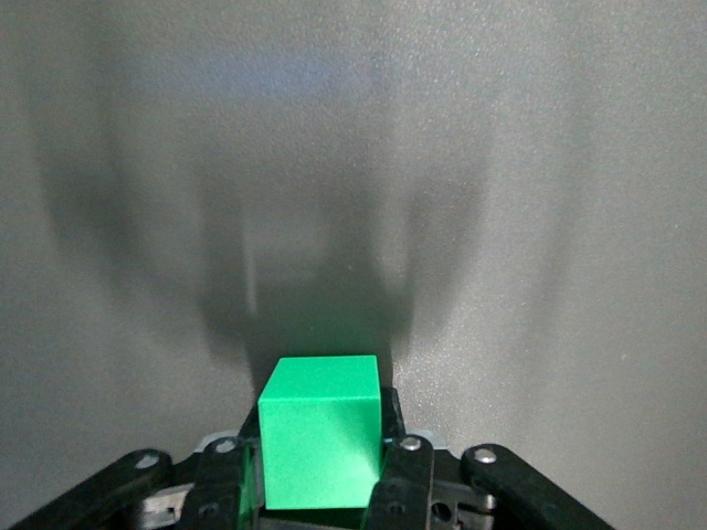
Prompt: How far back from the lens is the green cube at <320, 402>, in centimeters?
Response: 11.9 cm, roughly.

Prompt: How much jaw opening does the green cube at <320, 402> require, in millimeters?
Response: That'd be about 33 mm.

